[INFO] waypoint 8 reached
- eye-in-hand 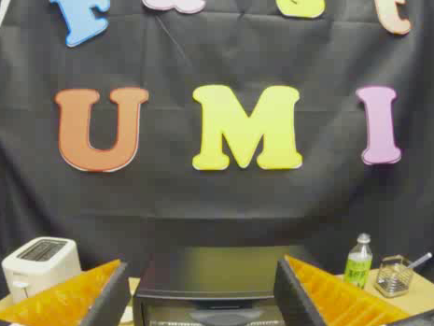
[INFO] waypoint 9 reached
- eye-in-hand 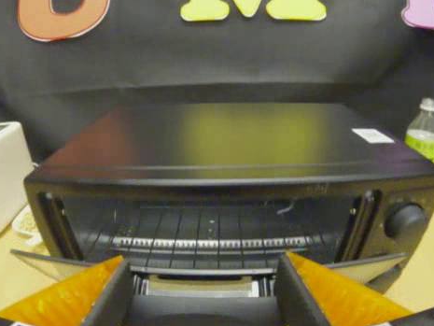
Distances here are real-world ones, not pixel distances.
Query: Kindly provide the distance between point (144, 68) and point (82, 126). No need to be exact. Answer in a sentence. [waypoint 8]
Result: I get 12 inches.
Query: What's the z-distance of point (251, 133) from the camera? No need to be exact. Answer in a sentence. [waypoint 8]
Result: The camera is 37 inches from point (251, 133).
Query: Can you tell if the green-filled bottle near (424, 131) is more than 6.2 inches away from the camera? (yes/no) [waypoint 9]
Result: Yes.
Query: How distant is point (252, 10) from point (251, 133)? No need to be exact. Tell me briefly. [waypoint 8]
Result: Somewhere around 20 inches.
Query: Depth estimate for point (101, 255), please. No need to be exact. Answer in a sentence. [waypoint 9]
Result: I'd estimate 11 inches.
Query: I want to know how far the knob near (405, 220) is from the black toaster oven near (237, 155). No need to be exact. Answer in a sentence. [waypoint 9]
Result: It's about 5 inches.
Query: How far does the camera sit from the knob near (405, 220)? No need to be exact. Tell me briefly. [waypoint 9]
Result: About 7 inches from the camera.
